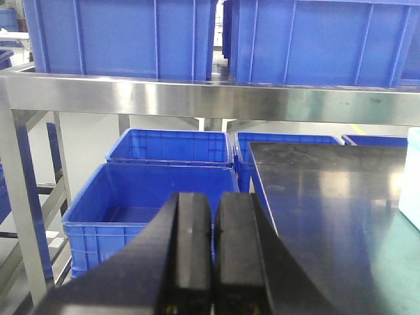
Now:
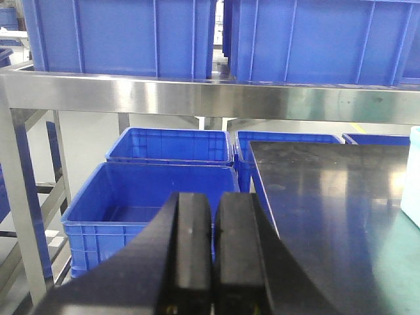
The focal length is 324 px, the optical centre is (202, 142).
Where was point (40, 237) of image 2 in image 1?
[41, 237]
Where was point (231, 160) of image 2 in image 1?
[231, 161]
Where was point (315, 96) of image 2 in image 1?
[315, 98]
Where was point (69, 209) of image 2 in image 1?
[70, 209]
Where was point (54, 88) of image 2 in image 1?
[55, 89]
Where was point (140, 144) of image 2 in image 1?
[140, 145]
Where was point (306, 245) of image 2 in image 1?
[305, 245]
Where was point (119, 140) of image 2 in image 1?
[119, 141]
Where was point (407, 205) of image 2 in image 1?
[405, 205]
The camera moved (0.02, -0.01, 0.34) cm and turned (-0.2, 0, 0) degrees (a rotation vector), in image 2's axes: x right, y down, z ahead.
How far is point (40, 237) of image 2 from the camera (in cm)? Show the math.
In image 1: (41, 237)
Lens distortion: small
Corrected for the turn = (41, 237) rotated by (0.2, 0, 0) degrees = (41, 236)
Shift in x = 41 - 40 = 1 px, too small to triangulate
Depth ≈ 68.5 cm
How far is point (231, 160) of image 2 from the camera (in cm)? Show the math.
In image 1: (231, 161)
Lens distortion: small
Corrected for the turn = (231, 161) rotated by (0.2, 0, 0) degrees = (231, 160)
Shift in x = 231 - 231 = 0 px, too small to triangulate
Depth ≈ 117.3 cm
